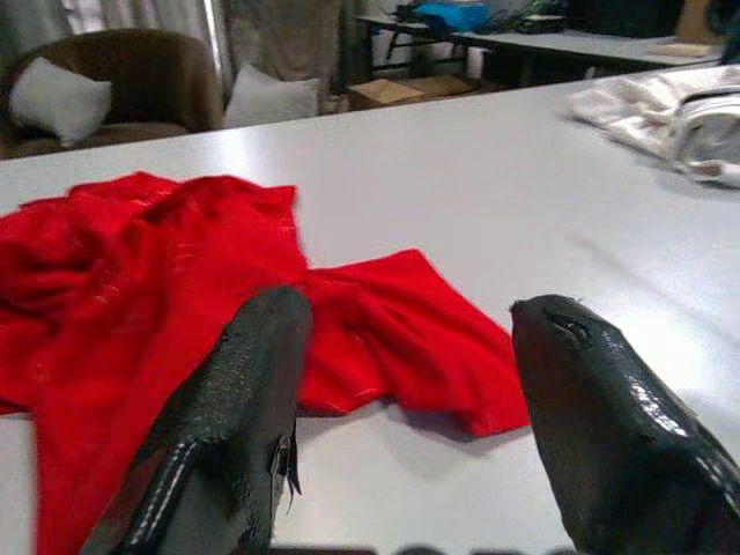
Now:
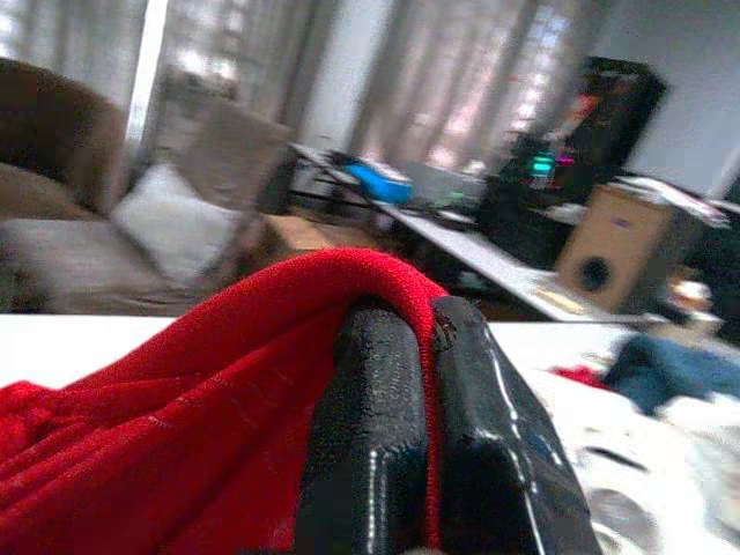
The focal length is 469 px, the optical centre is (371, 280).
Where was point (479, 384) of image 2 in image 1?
on the gripper
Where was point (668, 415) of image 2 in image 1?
out of view
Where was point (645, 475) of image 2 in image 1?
out of view
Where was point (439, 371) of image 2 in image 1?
on the gripper
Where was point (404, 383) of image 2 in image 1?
on the gripper
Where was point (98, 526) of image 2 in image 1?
out of view
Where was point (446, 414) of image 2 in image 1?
on the gripper
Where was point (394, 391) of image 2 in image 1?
on the gripper
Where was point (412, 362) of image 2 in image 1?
on the gripper
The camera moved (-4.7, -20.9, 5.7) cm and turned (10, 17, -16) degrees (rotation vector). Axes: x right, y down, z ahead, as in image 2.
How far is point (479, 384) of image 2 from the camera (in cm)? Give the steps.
Match in image 1: it moves with the camera, so can't triangulate
Depth by eye ≈ 6.4 cm
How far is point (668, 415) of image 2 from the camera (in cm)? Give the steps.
Match in image 1: out of view, so can't triangulate
Depth by eye ≈ 55.6 cm
